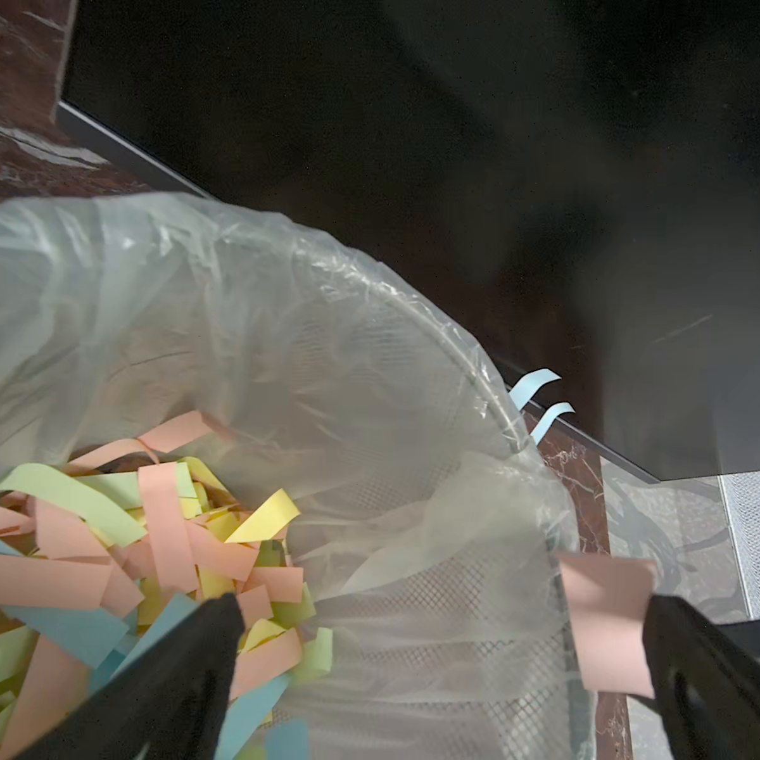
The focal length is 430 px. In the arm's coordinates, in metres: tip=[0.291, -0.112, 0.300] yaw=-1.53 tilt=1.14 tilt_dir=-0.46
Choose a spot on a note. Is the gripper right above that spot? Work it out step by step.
Note: at (32, 479)
Where the gripper would land: (151, 607)
Offset right in the image ≈ -0.067 m
Offset up in the image ≈ 0.051 m
Image right, in the arm's axes = (cos(yaw), sin(yaw)) = (cos(-1.53), sin(-1.53)) = (0.041, -0.999)
Image up, in the arm's axes = (-sin(yaw), cos(yaw)) = (0.999, 0.041)
Move = offset right × image right + offset up × image up = -0.067 × (0.041, -0.999) + 0.051 × (0.999, 0.041) = (0.048, 0.069) m
Target = tip + move = (0.291, -0.112) + (0.048, 0.069) = (0.339, -0.043) m
Length of the move = √(0.048² + 0.069²) = 0.084 m
Lined up (within 0.02 m)? 0.084 ≥ 0.02, so no
